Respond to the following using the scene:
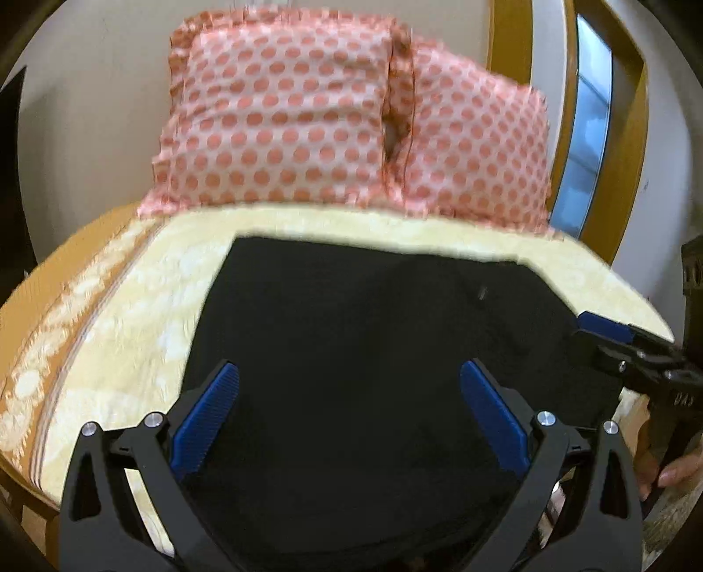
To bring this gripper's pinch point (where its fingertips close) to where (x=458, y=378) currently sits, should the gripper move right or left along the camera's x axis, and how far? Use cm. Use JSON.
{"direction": "right", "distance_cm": 6.7}

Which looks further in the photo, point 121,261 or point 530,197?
point 530,197

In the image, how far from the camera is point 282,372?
14.6cm

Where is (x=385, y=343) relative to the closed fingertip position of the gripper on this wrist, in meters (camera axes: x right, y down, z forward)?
(0.022, 0.001, 0.037)

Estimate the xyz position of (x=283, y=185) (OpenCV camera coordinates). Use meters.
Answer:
(-0.116, -0.175, 0.433)

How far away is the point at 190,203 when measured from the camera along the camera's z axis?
1.377ft

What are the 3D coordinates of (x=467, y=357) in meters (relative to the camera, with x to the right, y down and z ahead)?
(0.079, 0.047, 0.166)

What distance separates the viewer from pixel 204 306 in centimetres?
18.1

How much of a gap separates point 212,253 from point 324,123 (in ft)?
0.98

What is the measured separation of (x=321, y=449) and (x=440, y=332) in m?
0.11

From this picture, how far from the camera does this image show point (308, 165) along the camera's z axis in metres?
0.43

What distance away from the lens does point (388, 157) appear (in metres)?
0.55

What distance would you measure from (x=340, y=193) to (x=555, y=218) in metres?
1.41

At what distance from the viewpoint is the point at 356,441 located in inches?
4.62

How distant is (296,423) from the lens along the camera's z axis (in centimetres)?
12.2

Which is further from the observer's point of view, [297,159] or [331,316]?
[297,159]

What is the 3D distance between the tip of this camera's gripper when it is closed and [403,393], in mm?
41

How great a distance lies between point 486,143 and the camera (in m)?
0.44

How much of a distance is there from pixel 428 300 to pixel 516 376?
9.0cm

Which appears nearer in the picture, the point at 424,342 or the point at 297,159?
the point at 424,342

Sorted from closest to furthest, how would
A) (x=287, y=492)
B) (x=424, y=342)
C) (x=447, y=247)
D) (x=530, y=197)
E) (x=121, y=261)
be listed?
(x=287, y=492) < (x=424, y=342) < (x=121, y=261) < (x=447, y=247) < (x=530, y=197)

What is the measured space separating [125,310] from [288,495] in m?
0.23

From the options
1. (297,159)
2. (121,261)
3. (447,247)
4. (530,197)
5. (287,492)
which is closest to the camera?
(287,492)

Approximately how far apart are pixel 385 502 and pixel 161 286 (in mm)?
271

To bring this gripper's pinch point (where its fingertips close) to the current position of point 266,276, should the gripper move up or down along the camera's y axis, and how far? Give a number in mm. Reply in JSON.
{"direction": "up", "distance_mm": 43}

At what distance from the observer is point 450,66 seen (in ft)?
1.30

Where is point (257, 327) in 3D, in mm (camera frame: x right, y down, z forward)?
(-61, 26, 171)
